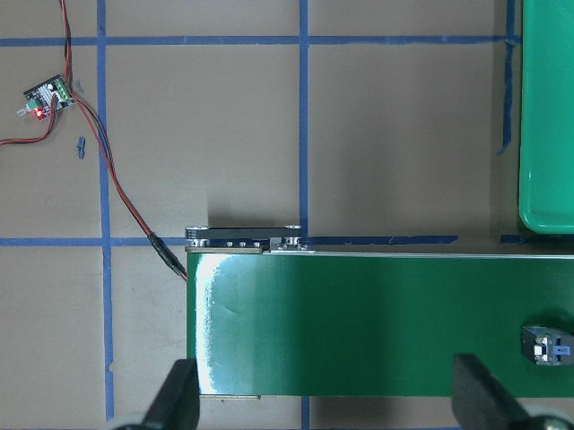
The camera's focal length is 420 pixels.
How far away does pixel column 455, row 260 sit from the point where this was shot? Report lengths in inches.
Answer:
Somewhere near 16.9 inches.
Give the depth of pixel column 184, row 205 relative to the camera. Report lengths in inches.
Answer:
I'd estimate 19.7 inches.
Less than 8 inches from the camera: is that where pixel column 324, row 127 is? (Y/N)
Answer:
N
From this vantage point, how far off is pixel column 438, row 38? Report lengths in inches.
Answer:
Close to 19.4 inches.
